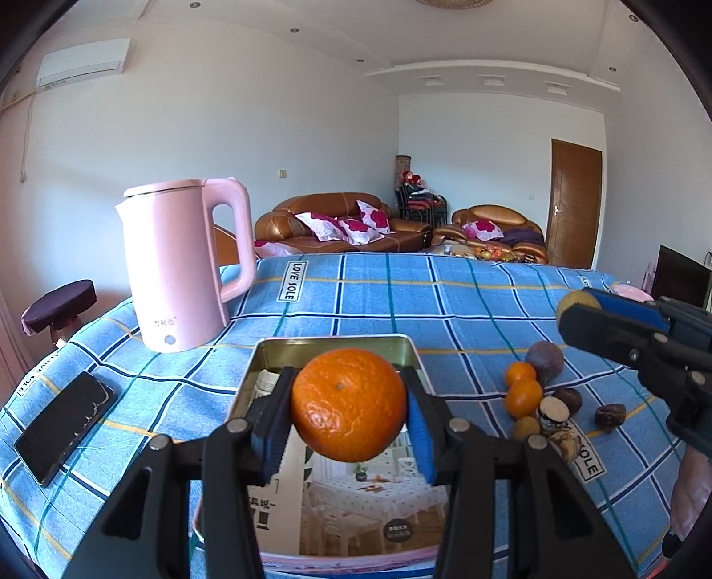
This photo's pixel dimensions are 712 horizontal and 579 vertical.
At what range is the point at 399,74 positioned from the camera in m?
2.909

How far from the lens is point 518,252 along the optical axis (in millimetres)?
2720

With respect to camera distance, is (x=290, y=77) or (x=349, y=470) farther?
(x=290, y=77)

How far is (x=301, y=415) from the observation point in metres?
0.090

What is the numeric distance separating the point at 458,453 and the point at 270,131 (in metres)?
2.937

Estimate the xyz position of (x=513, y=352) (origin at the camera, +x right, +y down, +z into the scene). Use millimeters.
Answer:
(215, 63, 303)

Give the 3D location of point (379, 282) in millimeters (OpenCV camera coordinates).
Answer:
(51, -35, 435)

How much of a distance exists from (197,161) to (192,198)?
215.3 cm

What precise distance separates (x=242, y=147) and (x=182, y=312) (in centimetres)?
244.4

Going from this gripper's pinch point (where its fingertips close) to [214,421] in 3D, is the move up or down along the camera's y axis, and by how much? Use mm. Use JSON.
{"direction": "down", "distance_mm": 69}

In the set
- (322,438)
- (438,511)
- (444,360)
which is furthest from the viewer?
(444,360)

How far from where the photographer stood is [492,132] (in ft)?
10.390

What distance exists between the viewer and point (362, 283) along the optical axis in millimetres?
435

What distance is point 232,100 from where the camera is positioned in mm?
1811

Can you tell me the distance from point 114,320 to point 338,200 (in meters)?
2.949

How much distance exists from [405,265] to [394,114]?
4.670 meters

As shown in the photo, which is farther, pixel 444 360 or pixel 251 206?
pixel 251 206

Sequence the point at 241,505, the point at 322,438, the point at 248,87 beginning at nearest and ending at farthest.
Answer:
the point at 241,505 → the point at 322,438 → the point at 248,87

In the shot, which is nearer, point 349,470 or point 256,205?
point 349,470

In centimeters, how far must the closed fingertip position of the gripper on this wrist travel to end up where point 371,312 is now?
26.0

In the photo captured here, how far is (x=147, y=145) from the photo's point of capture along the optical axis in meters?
1.393

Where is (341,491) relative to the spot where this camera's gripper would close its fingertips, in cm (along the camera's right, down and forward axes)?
(-0.4, 9.4, 2.6)

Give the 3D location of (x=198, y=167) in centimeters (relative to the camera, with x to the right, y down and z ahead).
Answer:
(-125.9, -115.4, 182.8)

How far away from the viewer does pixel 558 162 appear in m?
2.747

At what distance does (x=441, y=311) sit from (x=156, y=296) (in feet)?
1.286

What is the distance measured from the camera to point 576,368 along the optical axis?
25.5 centimetres

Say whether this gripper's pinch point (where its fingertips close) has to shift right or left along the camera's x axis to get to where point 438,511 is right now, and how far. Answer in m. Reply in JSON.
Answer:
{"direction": "right", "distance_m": 0.061}
